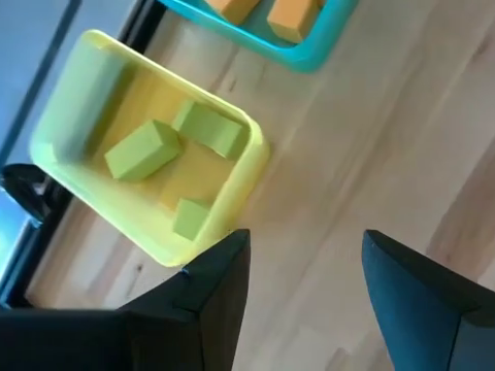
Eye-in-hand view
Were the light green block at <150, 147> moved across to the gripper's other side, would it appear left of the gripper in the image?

no

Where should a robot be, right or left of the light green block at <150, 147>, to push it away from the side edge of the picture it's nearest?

left

